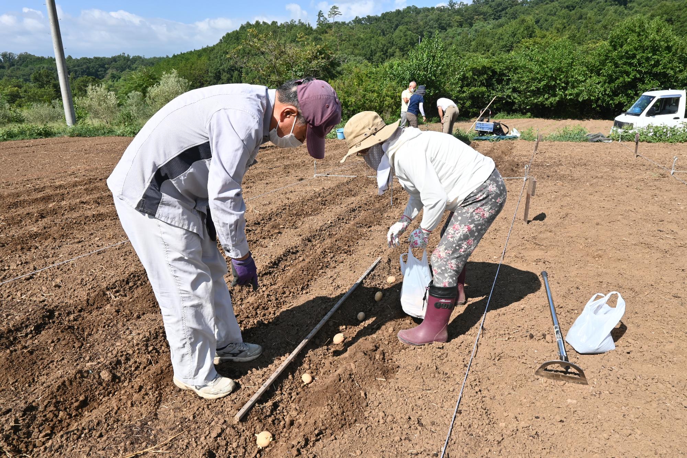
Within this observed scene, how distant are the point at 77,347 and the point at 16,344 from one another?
0.45m

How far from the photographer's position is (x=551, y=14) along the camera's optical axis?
69.3 metres

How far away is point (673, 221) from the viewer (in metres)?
5.34

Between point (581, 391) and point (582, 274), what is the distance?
5.67 feet

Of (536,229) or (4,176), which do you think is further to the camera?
(4,176)

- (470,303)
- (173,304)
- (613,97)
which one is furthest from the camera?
(613,97)

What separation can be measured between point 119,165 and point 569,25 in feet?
210

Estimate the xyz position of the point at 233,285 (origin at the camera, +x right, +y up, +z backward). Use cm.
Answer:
(-59, -30, -234)

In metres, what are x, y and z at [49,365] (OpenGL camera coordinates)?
(-1.95, -0.90, -2.88)

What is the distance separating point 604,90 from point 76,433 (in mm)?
22654

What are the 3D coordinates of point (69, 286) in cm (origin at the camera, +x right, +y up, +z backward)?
(-244, -51, -387)

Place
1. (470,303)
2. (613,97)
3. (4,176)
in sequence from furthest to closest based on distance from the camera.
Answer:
1. (613,97)
2. (4,176)
3. (470,303)

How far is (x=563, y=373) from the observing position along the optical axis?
2.66m

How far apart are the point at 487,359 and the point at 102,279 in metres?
3.39

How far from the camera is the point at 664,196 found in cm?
643

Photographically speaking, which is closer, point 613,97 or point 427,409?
point 427,409

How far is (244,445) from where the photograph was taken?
2.33m

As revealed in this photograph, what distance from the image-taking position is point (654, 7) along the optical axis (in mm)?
49562

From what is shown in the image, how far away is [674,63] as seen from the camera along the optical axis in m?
18.0

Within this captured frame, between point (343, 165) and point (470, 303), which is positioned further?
point (343, 165)

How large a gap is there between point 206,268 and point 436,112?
21.3 meters

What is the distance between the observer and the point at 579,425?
2.35m

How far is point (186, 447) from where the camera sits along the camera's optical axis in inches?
90.3
